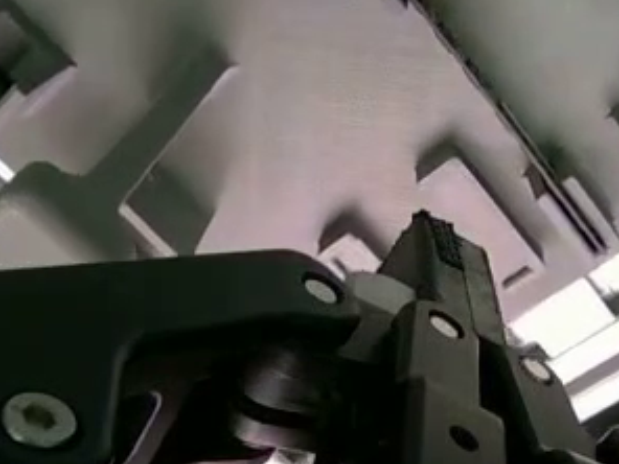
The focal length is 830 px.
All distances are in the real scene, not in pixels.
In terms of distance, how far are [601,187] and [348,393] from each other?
0.701 ft

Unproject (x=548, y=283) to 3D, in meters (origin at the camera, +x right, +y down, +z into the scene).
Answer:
(0.093, 0.020, 0.314)

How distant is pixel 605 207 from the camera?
0.977ft

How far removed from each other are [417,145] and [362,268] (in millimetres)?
50

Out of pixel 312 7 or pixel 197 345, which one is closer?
pixel 197 345

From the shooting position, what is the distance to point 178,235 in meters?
0.291

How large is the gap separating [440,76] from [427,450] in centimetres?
21.7

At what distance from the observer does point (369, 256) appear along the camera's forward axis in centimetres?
30.8

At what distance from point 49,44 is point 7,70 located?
0.64 inches

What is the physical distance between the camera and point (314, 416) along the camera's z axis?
0.110 m

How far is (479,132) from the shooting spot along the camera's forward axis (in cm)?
29.2

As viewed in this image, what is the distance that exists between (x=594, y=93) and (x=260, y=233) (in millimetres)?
130

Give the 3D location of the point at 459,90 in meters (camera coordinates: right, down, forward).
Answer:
(0.051, -0.048, 0.287)

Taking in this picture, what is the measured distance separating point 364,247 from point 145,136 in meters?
0.114

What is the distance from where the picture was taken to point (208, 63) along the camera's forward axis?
28.5 centimetres

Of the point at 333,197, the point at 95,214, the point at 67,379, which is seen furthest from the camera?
the point at 333,197

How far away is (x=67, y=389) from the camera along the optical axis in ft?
0.260

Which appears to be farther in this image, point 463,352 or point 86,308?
point 463,352

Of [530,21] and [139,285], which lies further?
[530,21]

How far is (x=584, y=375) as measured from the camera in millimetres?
338

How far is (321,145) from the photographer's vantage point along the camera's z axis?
11.81 inches

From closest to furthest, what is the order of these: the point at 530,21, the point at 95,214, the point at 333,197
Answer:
the point at 95,214
the point at 530,21
the point at 333,197

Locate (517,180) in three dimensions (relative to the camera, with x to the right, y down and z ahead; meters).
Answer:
(0.075, -0.018, 0.298)
